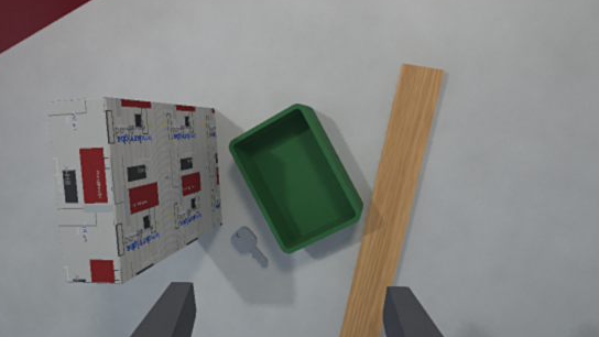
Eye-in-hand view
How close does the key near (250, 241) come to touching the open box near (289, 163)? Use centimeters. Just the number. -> 2.6
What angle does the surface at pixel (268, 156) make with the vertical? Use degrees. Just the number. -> 90
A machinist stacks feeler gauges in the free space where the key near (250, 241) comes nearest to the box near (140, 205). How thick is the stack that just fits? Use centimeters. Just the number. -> 1.2
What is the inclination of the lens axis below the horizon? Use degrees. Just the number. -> 77
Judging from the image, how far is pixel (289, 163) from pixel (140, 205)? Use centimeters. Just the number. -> 12.4
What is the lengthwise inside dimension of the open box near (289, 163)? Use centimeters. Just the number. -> 8.5
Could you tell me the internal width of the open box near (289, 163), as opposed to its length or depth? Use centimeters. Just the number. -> 5.7
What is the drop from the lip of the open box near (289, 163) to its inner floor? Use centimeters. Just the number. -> 2.9
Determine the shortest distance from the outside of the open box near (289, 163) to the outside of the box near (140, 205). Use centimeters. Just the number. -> 2.3
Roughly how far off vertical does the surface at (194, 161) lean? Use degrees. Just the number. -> 0
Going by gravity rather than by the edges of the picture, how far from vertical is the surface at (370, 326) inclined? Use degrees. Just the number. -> 90
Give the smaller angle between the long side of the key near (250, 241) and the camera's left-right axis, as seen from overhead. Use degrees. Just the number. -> 47
